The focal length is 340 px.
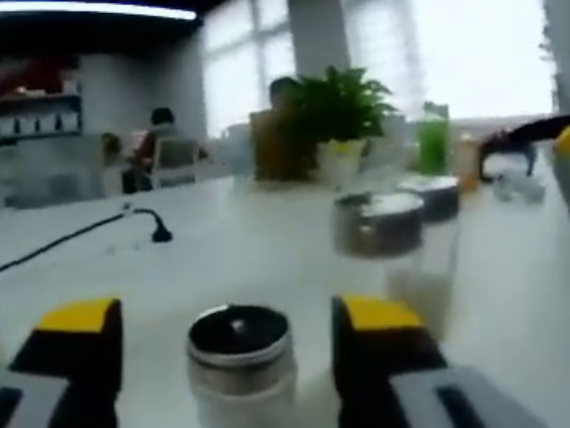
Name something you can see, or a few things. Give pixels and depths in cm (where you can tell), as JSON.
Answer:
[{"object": "green drink bottle", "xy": [435, 139], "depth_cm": 71.8}, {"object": "white table", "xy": [237, 238], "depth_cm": 55.3}, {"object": "black cable", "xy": [53, 243]}, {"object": "green plant", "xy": [336, 110], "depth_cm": 95.1}, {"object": "seasoning bottle", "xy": [241, 390], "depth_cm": 11.9}]

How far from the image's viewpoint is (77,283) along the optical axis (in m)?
0.356

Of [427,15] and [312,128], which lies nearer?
[312,128]

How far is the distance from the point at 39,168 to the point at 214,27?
3.398 metres

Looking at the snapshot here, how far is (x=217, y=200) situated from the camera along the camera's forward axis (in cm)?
91.2

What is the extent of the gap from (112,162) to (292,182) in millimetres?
2307

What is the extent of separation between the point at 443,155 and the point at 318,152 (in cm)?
40.9

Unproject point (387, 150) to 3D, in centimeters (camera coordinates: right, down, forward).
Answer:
(38.3, -21.9, 118.2)

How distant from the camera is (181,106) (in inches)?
182.93

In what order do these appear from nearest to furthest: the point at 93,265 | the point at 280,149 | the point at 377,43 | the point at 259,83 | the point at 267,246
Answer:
the point at 93,265 < the point at 267,246 < the point at 280,149 < the point at 377,43 < the point at 259,83

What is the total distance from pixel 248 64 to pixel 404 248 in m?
3.776

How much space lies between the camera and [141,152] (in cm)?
266.2

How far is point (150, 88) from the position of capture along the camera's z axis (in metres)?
4.937

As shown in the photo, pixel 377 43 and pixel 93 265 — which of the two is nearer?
pixel 93 265

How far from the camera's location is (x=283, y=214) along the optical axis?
27.44 inches

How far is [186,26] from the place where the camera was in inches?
162.23

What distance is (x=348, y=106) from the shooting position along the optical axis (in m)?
0.941

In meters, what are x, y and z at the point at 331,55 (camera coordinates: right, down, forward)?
(0.452, -1.384, 2.716)
